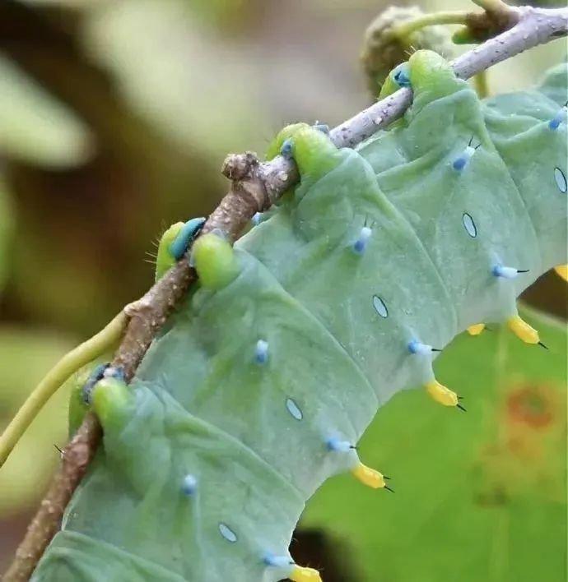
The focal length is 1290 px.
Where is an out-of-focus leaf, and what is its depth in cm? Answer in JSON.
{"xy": [466, 472], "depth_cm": 14.7}
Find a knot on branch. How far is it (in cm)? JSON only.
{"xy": [239, 165], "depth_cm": 10.0}
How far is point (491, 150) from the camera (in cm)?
10.8
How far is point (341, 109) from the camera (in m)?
0.20
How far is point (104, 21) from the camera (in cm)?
18.6
